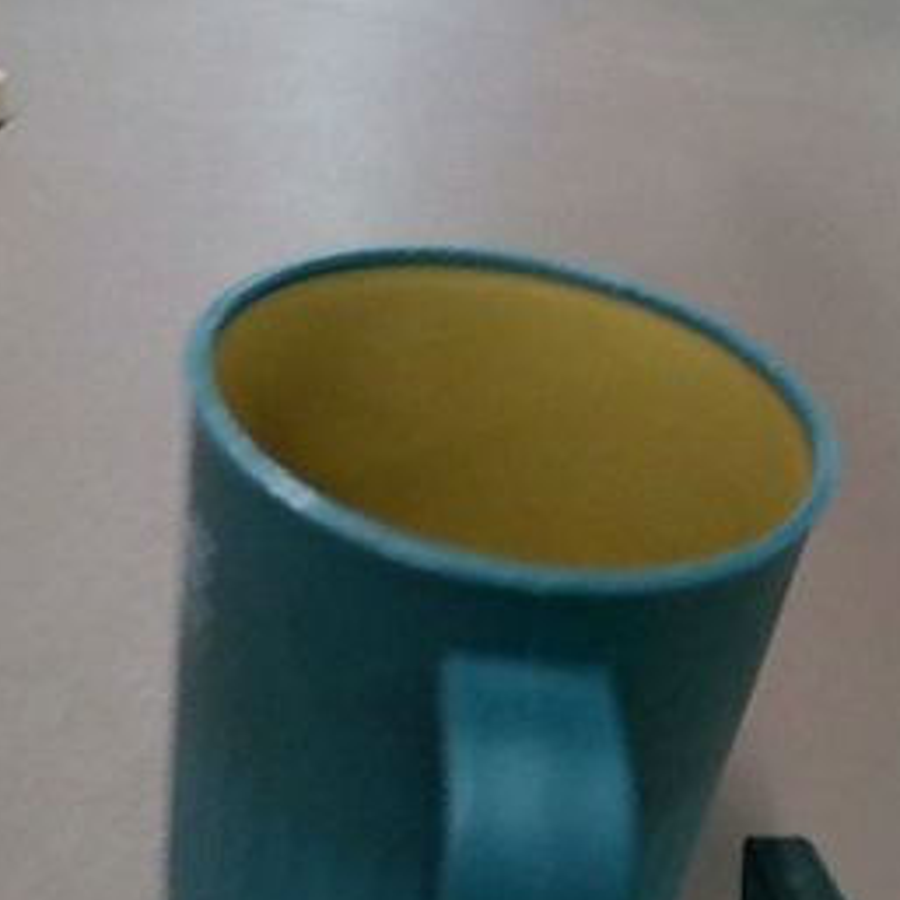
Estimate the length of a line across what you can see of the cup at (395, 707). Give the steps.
Actual span ≈ 6.9 cm
Edges: (179, 699), (735, 722)
Span in the image = sqrt((735 - 179)^2 + (722 - 699)^2) = 556 px
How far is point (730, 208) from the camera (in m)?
0.530
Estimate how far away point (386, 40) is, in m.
0.670
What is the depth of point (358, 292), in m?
0.195
